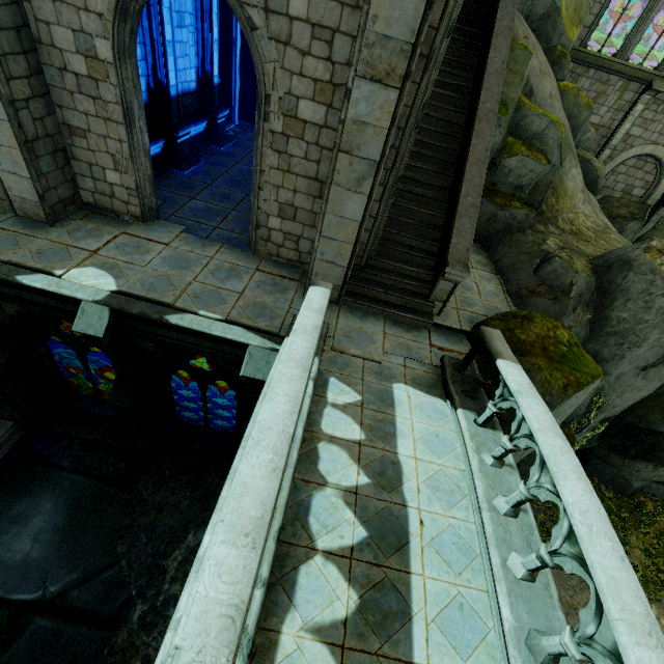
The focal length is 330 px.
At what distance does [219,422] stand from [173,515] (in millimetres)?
2702

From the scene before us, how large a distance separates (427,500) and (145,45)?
40.4 ft

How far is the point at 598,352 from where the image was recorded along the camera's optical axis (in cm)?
900

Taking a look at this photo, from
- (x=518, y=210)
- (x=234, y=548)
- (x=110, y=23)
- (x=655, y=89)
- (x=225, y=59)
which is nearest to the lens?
(x=234, y=548)

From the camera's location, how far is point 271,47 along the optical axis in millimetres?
5598

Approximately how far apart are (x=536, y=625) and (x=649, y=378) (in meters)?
9.19

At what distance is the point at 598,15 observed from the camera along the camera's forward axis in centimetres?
1516

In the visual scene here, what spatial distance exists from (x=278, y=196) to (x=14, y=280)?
5.25m

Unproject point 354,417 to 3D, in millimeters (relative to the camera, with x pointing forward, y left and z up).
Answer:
(5230, -351, -1348)

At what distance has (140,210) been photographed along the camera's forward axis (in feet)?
26.1

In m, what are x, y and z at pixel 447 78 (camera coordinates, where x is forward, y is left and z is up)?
(9.05, -3.15, 6.92)

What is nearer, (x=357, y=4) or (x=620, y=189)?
(x=357, y=4)

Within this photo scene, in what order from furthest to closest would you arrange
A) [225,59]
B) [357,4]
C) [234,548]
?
1. [225,59]
2. [357,4]
3. [234,548]

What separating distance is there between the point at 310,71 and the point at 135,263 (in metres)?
5.11

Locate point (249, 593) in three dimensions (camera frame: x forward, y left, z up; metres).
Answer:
(2.13, 0.53, -1.68)

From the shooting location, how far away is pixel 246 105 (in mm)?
15883

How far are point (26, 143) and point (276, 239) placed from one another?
5.01 metres

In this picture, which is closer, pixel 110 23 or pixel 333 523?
pixel 333 523

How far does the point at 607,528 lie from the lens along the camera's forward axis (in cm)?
304

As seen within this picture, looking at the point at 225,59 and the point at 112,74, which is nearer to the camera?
the point at 112,74

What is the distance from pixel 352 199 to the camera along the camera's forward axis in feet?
19.8

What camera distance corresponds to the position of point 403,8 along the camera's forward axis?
14.2ft

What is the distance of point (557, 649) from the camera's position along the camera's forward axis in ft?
9.99
